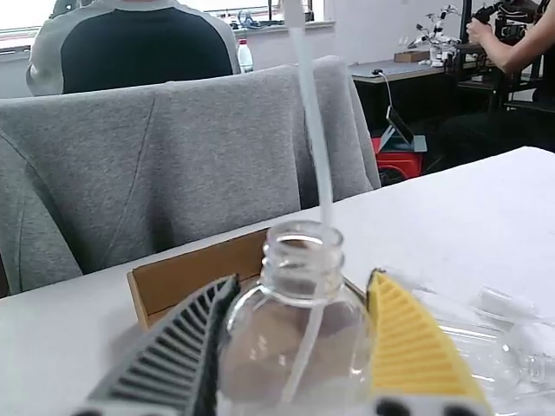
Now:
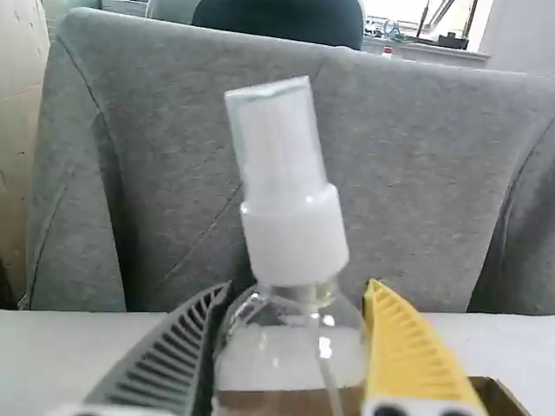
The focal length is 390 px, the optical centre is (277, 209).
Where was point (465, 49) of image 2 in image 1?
[312, 20]
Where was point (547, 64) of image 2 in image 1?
[382, 15]
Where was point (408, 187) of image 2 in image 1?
[231, 151]
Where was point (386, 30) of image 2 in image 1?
[241, 21]
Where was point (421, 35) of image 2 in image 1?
[272, 17]
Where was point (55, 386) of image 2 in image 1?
[61, 313]
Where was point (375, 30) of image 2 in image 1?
[231, 23]
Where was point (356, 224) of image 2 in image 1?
[209, 180]
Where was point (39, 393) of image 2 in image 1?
[53, 318]
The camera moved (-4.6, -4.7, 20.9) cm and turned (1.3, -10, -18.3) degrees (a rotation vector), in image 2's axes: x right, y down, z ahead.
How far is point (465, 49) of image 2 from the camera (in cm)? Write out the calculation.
In image 1: (312, 20)
Lens distortion: small
Corrected for the turn = (312, 20) rotated by (-1.3, 10, 18.3) degrees = (440, 55)
Disparity in x = 440 − 465 = -25 px
Pixels from centre = 440 − 277 = 163 px
Depth = (focal length × move right − pixels from centre × move ahead) ÷ disparity = (390 × (-4.6) − 163 × 20.9) ÷ (-25) = (-1794 − 3406.7) ÷ (-25) = -5200.7 ÷ (-25) = 208.0 cm
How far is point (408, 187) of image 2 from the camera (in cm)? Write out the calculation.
In image 1: (231, 151)
Lens distortion: small
Corrected for the turn = (231, 151) rotated by (-1.3, 10, 18.3) degrees = (317, 159)
Disparity in x = 317 − 408 = -91 px
Pixels from centre = 317 − 277 = 40 px
Depth = (focal length × move right − pixels from centre × move ahead) ÷ disparity = (390 × (-4.6) − 40 × 20.9) ÷ (-91) = (-1794 − 836) ÷ (-91) = -2630 ÷ (-91) = 28.9 cm
